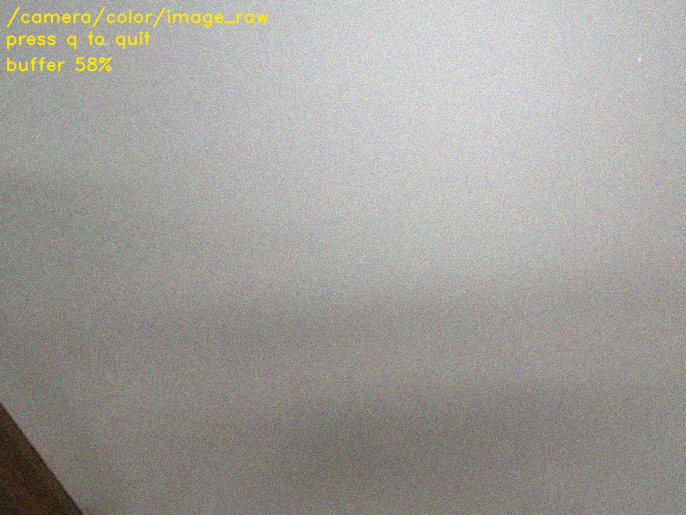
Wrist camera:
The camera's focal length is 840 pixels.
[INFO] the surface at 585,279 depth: 0.556 meters
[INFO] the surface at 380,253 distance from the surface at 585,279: 0.138 meters
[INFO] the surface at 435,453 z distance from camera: 0.589 meters
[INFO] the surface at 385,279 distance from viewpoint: 0.568 meters
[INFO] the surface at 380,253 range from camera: 0.565 meters
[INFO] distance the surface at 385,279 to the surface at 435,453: 0.131 meters
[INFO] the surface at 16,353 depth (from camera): 0.599 meters
